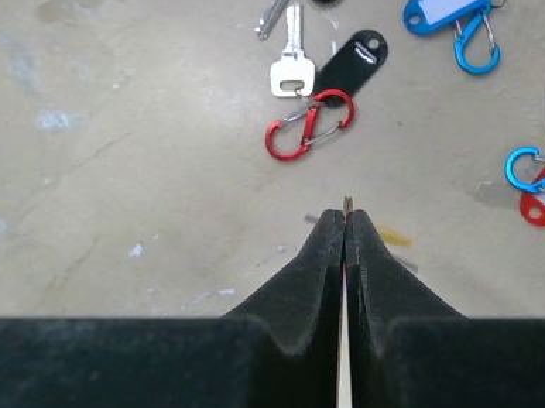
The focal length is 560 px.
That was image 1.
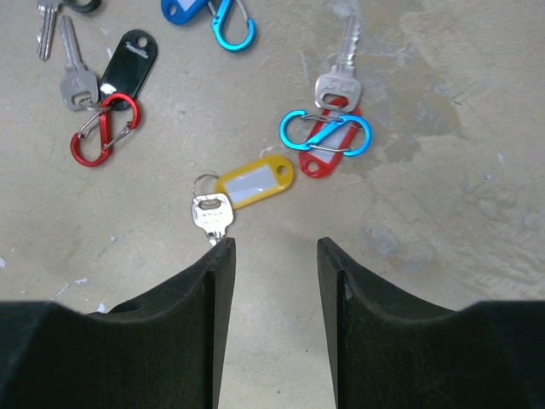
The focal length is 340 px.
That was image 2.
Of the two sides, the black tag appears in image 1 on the right.
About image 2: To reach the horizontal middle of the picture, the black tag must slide right.
